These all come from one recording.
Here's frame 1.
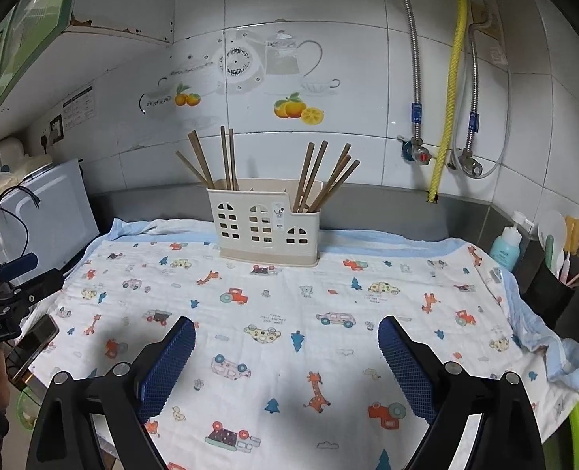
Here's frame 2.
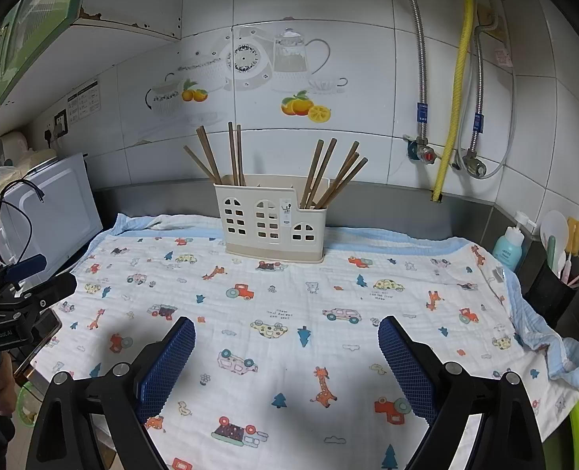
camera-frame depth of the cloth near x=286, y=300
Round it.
36 cm

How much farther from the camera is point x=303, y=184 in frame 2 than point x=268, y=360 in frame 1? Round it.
16 cm

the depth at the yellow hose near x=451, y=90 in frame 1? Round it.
33 cm

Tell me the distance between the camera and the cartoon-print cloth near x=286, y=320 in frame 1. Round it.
33 cm

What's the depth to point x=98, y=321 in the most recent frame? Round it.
30 cm

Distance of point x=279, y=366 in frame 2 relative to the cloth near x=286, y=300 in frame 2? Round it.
11 cm

